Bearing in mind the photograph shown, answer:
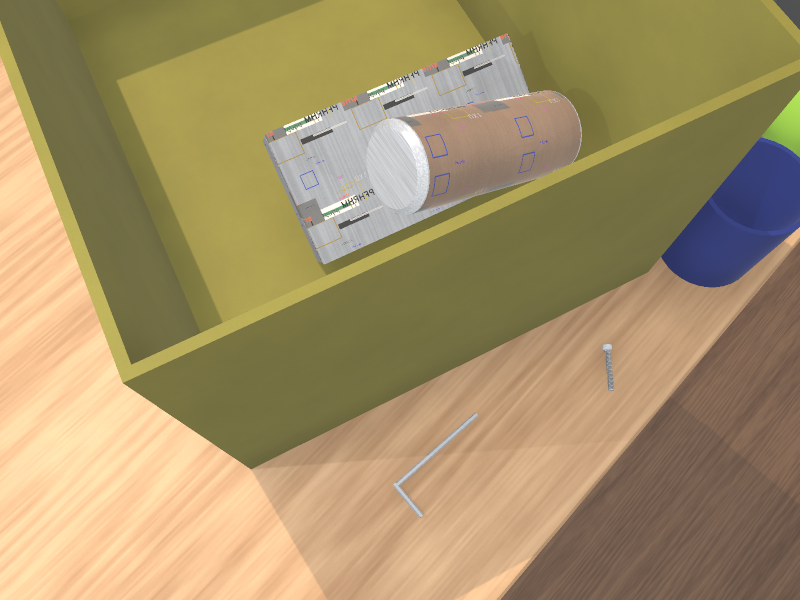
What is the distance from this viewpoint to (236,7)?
57.3cm

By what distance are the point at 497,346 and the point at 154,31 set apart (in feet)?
1.220

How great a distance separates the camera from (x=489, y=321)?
402mm

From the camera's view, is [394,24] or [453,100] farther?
[394,24]

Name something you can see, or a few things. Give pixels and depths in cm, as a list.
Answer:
- bolt (608, 365): 46.3 cm
- mug (748, 203): 48.6 cm

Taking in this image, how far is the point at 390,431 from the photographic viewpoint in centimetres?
45.2

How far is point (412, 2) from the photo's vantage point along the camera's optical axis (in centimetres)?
57.5

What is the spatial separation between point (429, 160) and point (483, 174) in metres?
0.042

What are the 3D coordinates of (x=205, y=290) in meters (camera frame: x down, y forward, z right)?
(-0.007, 0.484, -0.134)

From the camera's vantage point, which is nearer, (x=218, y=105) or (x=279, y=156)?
(x=279, y=156)

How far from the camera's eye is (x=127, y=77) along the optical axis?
1.798 ft

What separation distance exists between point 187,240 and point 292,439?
0.553 feet

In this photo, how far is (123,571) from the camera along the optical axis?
0.422 m

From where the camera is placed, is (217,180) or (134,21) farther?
(134,21)

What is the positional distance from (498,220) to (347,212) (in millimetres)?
200

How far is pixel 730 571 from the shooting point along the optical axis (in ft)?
4.151

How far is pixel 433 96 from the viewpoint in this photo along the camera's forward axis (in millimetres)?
461

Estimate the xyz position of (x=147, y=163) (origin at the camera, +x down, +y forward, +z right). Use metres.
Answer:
(-0.101, 0.520, -0.187)
